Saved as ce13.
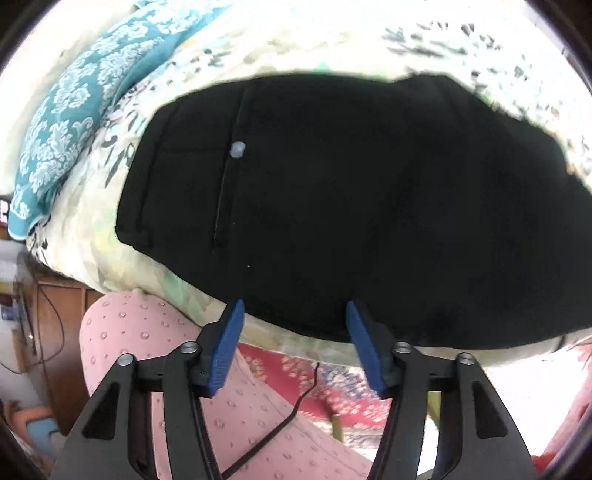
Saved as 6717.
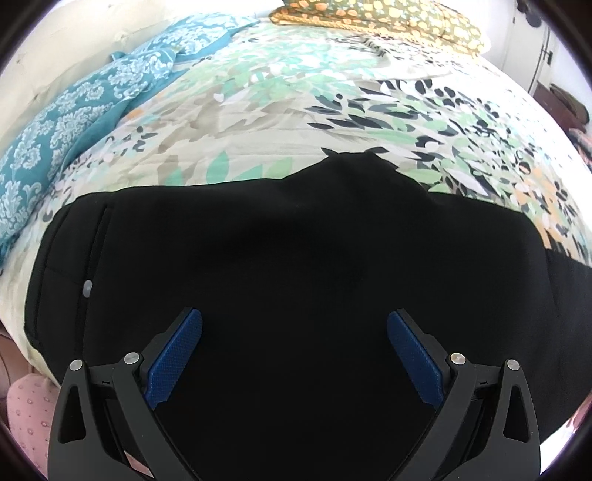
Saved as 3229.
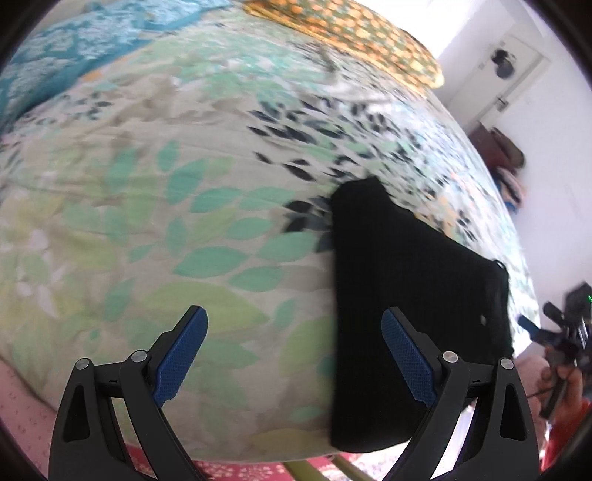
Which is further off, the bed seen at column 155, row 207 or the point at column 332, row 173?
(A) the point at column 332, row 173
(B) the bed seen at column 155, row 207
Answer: A
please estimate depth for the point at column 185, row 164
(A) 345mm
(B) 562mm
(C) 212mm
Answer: C
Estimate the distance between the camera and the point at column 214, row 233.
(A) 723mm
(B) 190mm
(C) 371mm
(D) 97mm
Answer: B
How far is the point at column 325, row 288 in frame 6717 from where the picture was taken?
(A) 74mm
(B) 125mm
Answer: B
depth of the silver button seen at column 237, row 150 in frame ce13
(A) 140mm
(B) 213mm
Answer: A
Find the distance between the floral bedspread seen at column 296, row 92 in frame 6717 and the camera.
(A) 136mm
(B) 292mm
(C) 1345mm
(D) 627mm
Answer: B
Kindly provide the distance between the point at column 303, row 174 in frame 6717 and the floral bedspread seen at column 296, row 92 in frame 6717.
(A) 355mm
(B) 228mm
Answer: B
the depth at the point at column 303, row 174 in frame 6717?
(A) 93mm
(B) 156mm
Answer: B
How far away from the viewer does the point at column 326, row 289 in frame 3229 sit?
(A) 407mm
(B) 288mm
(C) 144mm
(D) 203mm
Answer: D
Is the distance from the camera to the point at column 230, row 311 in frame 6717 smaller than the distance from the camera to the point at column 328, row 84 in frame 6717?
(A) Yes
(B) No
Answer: A
